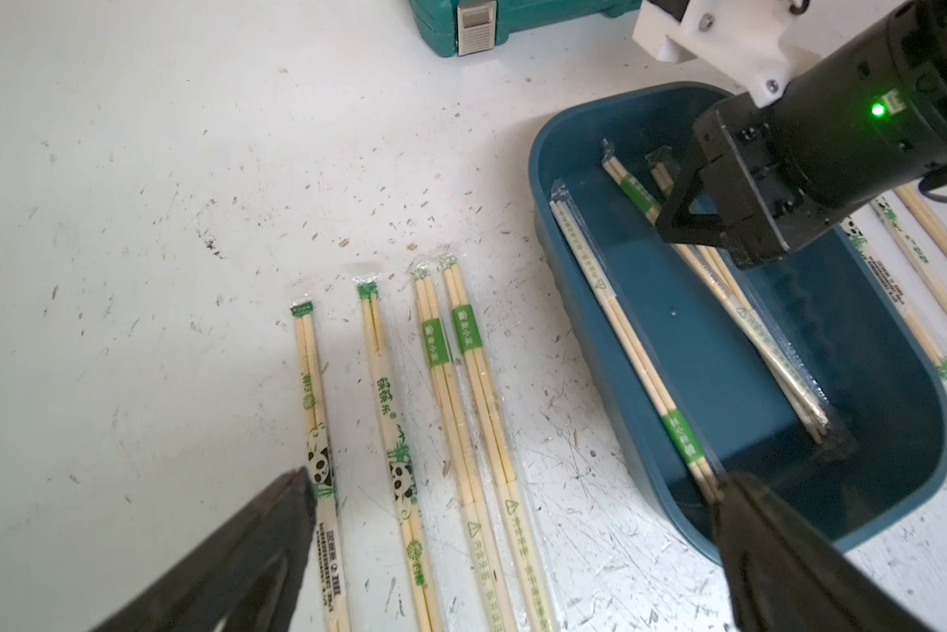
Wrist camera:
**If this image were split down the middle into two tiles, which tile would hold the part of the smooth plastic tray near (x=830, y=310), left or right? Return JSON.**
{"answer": "right"}

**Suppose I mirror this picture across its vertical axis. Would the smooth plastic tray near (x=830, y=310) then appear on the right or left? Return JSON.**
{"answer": "left"}

